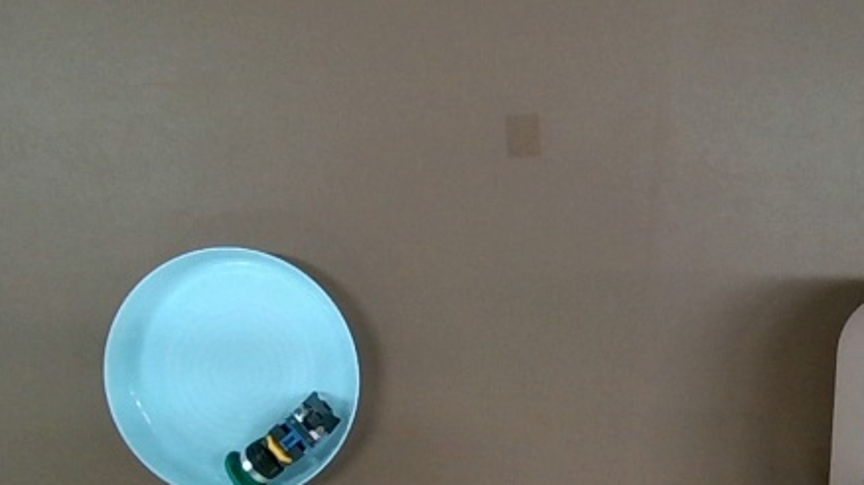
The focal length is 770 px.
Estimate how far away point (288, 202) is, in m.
0.549
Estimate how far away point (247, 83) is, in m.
0.541
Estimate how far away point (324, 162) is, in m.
0.545
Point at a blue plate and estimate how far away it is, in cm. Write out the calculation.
Position in the image: (225, 336)
Endpoints: (105, 375), (358, 375)
Apparent size = 358 - 105 = 253 px
Physical size ≈ 18.5 cm
Depth = focal length × physical size / apparent size = 770 × 18.5 / 253 = 56.3 cm
